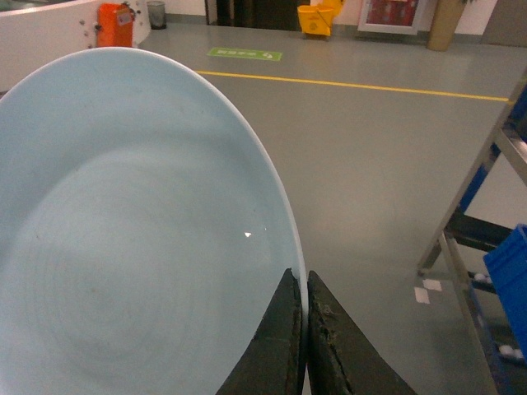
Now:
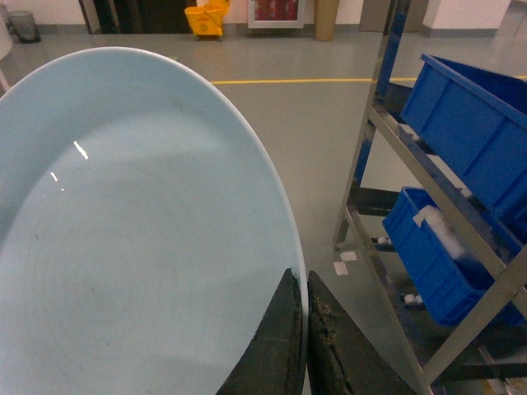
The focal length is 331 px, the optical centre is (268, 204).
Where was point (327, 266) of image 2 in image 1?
[406, 289]
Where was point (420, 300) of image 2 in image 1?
[520, 356]
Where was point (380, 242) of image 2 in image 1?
[477, 278]
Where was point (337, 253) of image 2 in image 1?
[419, 278]
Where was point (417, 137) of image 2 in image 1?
out of view
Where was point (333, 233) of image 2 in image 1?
[418, 256]
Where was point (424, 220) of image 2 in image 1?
out of view
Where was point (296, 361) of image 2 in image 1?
on the gripper
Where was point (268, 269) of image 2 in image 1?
moved
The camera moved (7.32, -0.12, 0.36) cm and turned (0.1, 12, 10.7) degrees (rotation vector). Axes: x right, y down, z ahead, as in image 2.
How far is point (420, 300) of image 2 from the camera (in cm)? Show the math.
Match in image 1: (520, 356)
Lens distortion: small
Without the rotation = (520, 356) rotated by (-0.1, -12, -10.7) degrees = (444, 300)
Disparity in x = 444 - 420 = 24 px
Pixels from centre = 444 - 268 = 176 px
Depth = (focal length * move right - pixels from centre * move ahead) / disparity = (331 * 7.32 - 176 * 0.36) / 24 = (2422.92 - 63.36) / 24 = 2359.56 / 24 = 98.3 cm
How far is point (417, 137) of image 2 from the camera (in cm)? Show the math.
Match in image 1: out of view, so can't triangulate
Depth by eye ~ 87.4 cm
